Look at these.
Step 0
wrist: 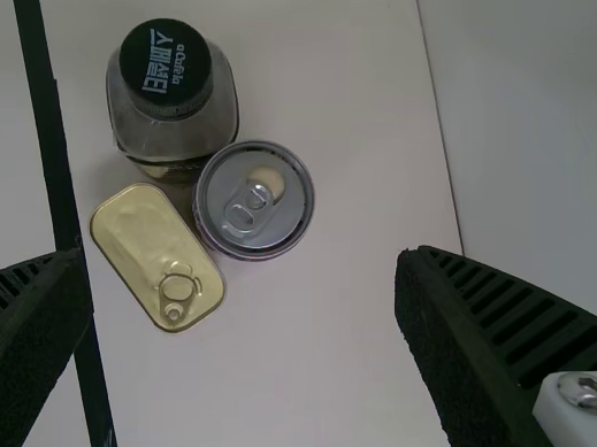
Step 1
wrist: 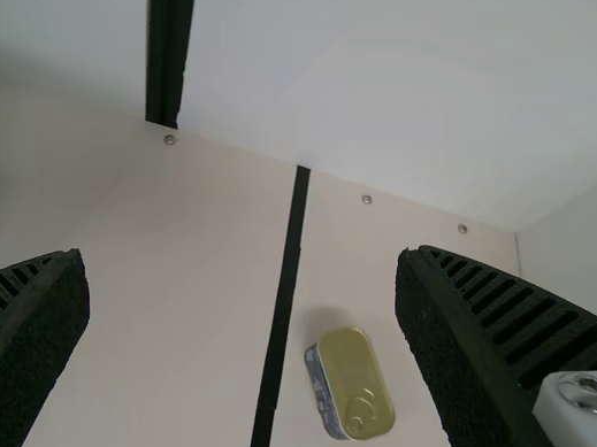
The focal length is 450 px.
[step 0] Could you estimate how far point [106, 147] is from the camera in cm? 34 centimeters
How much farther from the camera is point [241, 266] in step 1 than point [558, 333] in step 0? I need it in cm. 41 centimeters
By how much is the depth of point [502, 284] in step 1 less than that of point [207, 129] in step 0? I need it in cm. 13 centimeters
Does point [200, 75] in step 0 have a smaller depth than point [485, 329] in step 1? no
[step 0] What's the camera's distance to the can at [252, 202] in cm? 21 centimeters
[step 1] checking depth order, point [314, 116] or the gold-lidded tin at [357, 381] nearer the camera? the gold-lidded tin at [357, 381]
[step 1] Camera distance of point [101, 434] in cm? 37 centimeters
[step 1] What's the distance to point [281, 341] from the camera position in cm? 46 centimeters
